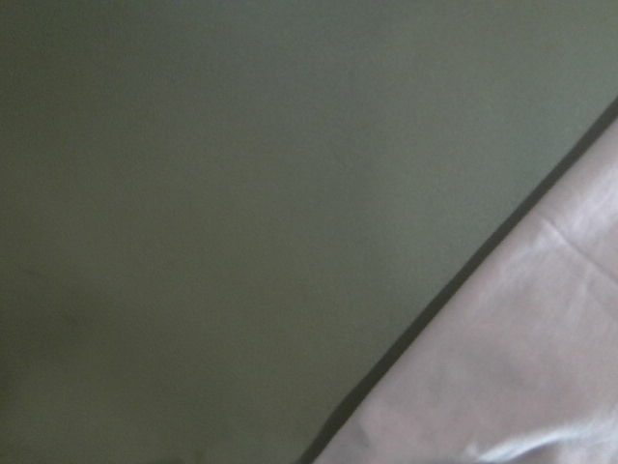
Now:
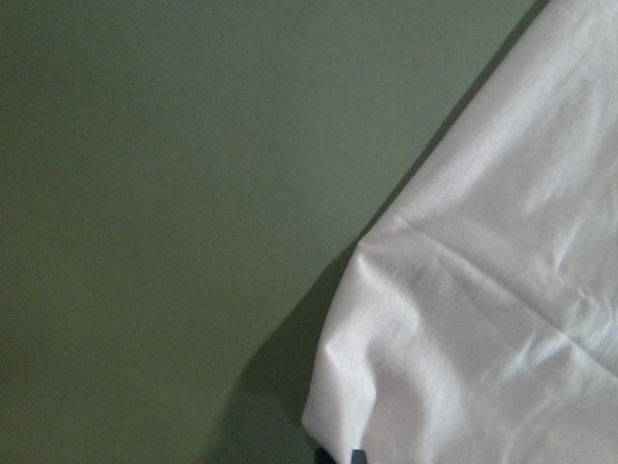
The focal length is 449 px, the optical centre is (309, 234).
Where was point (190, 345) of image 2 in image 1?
[238, 351]
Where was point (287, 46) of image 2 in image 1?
[391, 15]
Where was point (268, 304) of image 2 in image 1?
[336, 314]
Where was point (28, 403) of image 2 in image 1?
[42, 394]
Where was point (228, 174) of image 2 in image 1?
[306, 155]
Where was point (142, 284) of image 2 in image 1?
[191, 272]
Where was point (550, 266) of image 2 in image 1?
out of view
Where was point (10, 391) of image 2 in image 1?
[24, 376]
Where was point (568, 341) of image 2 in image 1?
out of view
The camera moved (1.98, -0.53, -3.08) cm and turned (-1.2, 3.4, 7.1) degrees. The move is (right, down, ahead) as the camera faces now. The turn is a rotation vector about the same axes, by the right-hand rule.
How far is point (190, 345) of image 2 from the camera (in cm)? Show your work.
In image 1: (238, 351)
Lens distortion: small
Without the rotation = (238, 351) rotated by (1.2, -3.4, -7.1) degrees = (226, 352)
Parallax in x = 226 - 190 = 36 px
Pixels from centre = 226 - 309 = -83 px
Depth = (focal length × move right - pixels from centre × move ahead) / parallax = (449 × 1.98 - (-83) × (-3.08)) / 36 = (889.02 - 255.64) / 36 = 633.38 / 36 = 17.6 cm
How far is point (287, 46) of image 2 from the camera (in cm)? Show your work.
In image 1: (391, 15)
Lens distortion: small
Without the rotation = (391, 15) rotated by (1.2, -3.4, -7.1) degrees = (336, -2)
Parallax in x = 336 - 287 = 49 px
Pixels from centre = 336 - 309 = 27 px
Depth = (focal length × move right - pixels from centre × move ahead) / parallax = (449 × 1.98 - 27 × (-3.08)) / 49 = (889.02 - (-83.16)) / 49 = 972.18 / 49 = 19.8 cm
